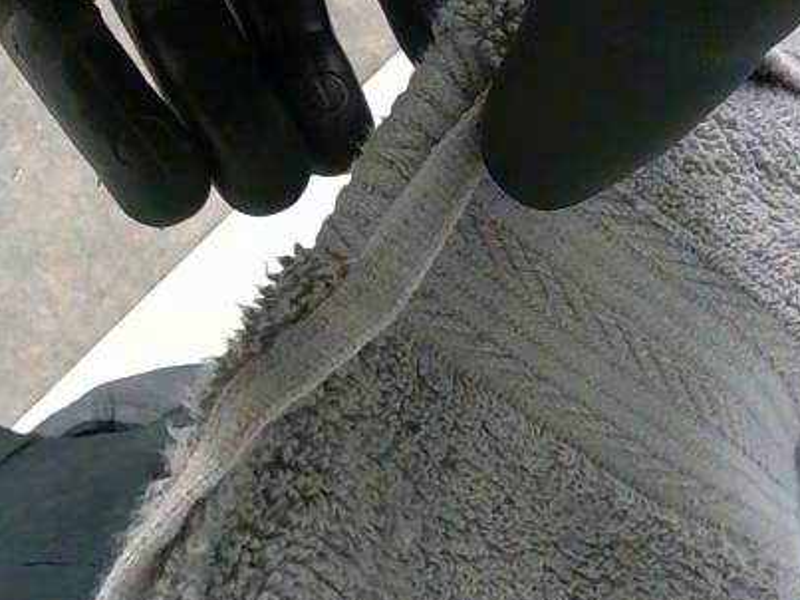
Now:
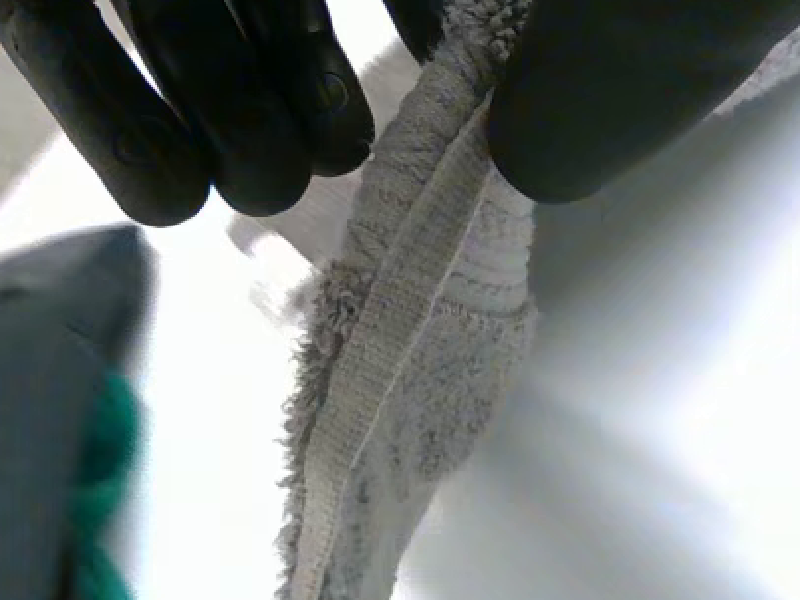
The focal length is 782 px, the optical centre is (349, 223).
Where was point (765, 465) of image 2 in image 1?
out of view
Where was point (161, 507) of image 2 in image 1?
out of view
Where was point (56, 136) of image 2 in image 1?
[187, 252]
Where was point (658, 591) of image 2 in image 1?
out of view
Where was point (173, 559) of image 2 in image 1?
out of view
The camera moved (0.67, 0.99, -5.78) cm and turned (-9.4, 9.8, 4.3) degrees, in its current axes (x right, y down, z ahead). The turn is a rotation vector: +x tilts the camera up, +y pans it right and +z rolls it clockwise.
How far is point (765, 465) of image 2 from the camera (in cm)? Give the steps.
Match in image 1: out of view, so can't triangulate
Depth by eye ≈ 22.3 cm
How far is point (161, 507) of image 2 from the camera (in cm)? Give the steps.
Match in image 1: out of view, so can't triangulate
Depth by eye ≈ 35.1 cm
